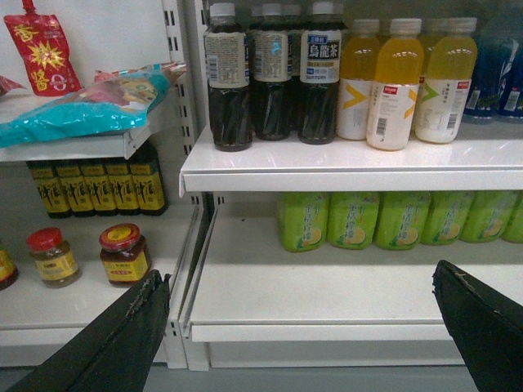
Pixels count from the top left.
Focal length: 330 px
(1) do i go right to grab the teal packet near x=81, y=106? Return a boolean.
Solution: False
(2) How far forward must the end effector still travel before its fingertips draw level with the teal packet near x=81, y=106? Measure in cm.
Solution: 36.5 centimetres
